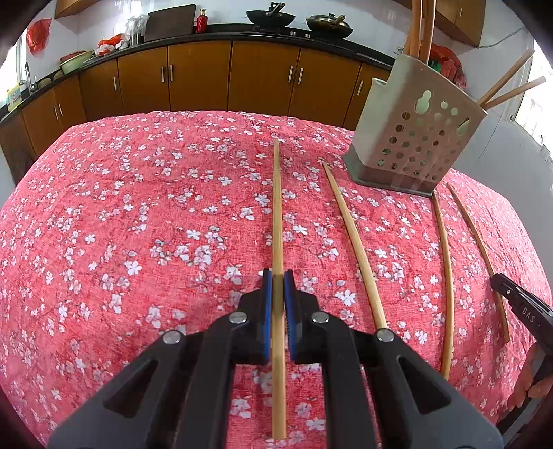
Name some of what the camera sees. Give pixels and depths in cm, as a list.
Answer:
- chopstick [277,214]: 16.0 cm

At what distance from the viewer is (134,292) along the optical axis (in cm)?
10.7

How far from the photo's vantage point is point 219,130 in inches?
9.44

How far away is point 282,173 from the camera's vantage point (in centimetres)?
20.1

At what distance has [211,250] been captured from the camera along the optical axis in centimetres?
13.6

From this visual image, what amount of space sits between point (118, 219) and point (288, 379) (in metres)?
0.17

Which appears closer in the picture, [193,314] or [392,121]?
[193,314]

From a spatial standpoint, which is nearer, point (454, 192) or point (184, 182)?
point (184, 182)

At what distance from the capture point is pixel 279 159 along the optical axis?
214mm

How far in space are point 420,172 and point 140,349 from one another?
0.968ft

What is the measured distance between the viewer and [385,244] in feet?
0.53

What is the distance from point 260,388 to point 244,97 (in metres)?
1.33

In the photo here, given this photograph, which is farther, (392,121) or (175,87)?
(175,87)

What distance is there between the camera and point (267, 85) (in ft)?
3.43

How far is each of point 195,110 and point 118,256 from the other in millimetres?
1315

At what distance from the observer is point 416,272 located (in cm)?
14.7

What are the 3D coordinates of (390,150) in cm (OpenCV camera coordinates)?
(11.2, -7.3, 17.7)

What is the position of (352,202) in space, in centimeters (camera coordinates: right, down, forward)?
(7.1, -2.1, 18.8)
